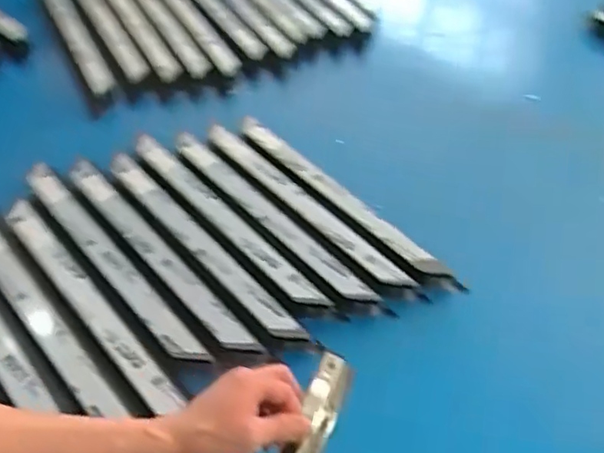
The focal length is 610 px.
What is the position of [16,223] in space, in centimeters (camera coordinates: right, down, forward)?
(-47.3, -0.5, 102.5)

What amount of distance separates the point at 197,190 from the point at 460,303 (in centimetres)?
49.5

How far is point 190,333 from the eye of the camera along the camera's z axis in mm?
880

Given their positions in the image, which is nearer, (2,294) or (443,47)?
(2,294)

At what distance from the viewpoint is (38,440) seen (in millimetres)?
456

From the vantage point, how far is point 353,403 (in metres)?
0.945

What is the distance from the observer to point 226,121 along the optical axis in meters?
1.286

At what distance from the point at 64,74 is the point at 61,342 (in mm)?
744

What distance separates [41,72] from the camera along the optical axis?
4.581 feet

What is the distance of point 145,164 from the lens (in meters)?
1.137

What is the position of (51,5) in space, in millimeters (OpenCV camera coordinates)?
(-629, -556, 1542)

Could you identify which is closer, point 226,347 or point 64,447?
point 64,447

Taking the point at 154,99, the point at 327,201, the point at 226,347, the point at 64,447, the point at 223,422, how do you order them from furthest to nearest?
the point at 154,99, the point at 327,201, the point at 226,347, the point at 223,422, the point at 64,447

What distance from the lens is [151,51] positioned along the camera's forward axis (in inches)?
54.95

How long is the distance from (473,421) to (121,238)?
2.045 feet

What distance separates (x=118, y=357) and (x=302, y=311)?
0.922 feet

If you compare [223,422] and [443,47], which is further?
[443,47]

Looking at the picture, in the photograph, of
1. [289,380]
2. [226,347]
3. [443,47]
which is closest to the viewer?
[289,380]

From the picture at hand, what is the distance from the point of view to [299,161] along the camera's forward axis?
3.742 feet

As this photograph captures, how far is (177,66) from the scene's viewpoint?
4.397 ft

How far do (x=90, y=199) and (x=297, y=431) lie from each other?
2.230ft

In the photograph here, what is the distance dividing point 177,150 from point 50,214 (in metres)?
0.260

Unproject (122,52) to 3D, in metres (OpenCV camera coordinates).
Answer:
(-0.402, -0.390, 1.371)
